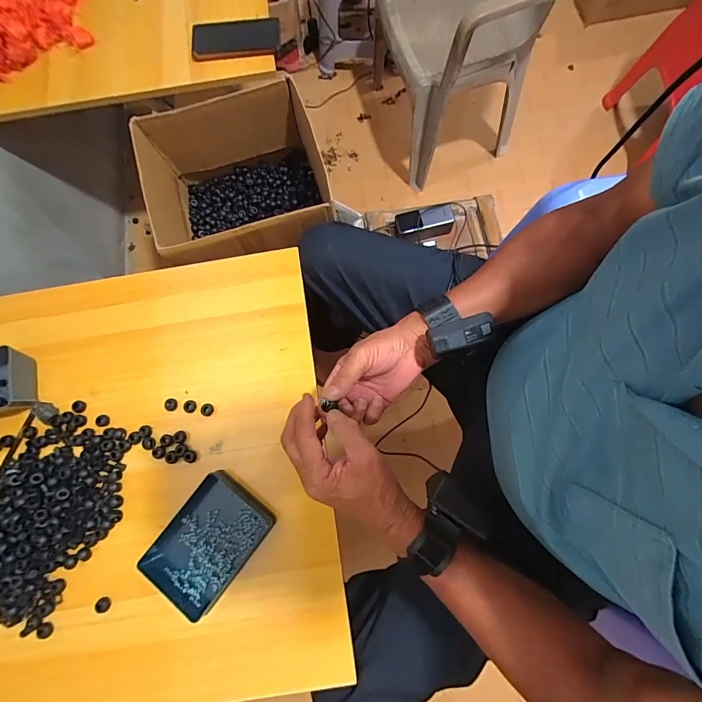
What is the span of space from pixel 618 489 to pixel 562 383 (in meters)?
0.083

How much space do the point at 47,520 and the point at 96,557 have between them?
81 mm

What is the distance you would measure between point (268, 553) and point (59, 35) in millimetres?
987

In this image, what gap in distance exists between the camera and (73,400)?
21.96 inches

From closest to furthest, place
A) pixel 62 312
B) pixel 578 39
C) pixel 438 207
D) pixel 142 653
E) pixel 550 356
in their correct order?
pixel 550 356
pixel 142 653
pixel 62 312
pixel 438 207
pixel 578 39

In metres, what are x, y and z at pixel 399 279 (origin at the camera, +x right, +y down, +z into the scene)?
(0.070, -0.104, 0.543)

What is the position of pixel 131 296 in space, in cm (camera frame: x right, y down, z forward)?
(-34.7, -8.5, 59.4)

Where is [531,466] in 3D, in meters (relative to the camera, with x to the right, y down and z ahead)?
(0.152, 0.097, 0.317)

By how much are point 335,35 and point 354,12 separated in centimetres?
26.6

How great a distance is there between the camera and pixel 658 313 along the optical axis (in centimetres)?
21.1

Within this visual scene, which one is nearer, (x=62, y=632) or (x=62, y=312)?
(x=62, y=632)

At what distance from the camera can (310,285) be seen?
0.599 metres

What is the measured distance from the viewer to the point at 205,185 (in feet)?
2.692

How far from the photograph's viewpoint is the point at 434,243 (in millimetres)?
840

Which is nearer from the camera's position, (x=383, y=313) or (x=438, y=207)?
(x=383, y=313)

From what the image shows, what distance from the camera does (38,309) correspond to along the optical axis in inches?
23.30

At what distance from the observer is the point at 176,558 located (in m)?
0.496

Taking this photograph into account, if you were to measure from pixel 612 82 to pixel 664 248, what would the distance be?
154.6 cm

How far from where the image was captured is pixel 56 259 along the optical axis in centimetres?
94.3

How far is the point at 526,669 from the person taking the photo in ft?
1.034

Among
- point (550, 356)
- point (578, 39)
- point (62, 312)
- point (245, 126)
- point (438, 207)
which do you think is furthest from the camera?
point (578, 39)

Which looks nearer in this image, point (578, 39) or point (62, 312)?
point (62, 312)

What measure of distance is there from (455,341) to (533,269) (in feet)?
0.378
